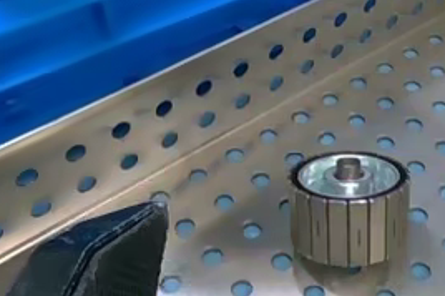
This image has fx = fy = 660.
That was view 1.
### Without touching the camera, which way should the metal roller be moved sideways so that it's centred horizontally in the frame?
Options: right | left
left

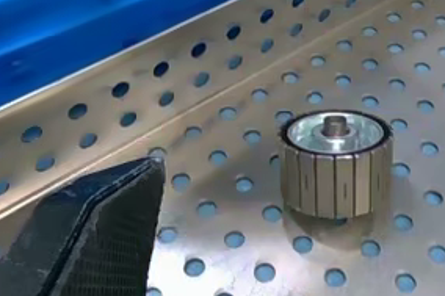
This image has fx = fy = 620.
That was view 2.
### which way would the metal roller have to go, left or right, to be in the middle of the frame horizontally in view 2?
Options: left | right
left

